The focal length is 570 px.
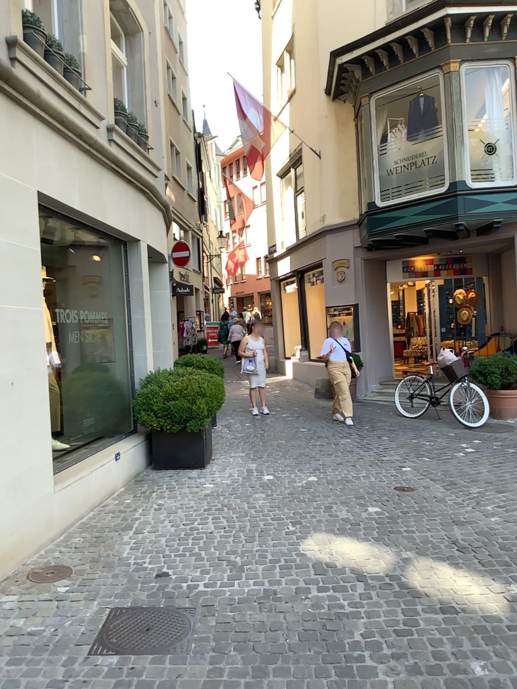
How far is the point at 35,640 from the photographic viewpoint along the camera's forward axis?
2.98 m

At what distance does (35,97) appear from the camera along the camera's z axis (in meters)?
4.29

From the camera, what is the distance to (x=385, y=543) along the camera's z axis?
13.6ft

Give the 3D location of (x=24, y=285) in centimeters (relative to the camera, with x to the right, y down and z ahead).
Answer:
(-169, -41, 412)

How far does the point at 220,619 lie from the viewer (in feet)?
10.4

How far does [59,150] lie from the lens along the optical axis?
482 centimetres

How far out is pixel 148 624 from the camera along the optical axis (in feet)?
10.3

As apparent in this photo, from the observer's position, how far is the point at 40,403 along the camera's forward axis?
166 inches

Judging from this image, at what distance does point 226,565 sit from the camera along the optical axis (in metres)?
3.87

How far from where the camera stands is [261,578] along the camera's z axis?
3.66m

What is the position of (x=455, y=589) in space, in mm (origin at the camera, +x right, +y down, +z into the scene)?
(1167, 1475, 3430)

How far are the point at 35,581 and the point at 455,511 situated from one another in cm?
325

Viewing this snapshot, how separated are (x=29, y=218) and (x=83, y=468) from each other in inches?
83.4

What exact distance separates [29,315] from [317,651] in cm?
290

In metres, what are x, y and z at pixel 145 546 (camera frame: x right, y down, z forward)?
(-0.84, 1.50, 4.22)

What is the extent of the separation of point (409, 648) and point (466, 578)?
913 mm
